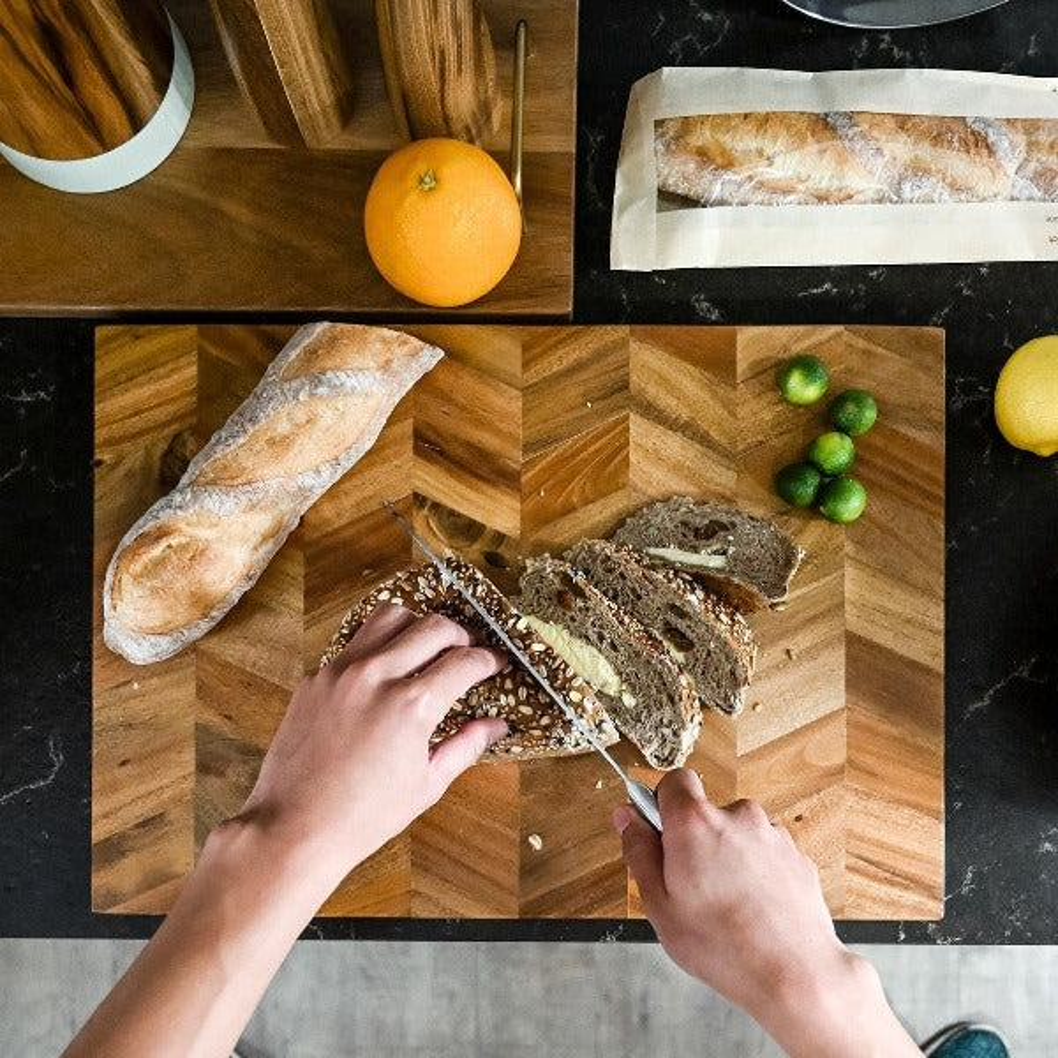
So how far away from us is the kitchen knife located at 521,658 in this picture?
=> 92.3 centimetres
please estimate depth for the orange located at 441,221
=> 88.0 centimetres
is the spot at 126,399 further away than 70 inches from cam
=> No
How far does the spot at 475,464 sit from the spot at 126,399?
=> 19.0 centimetres
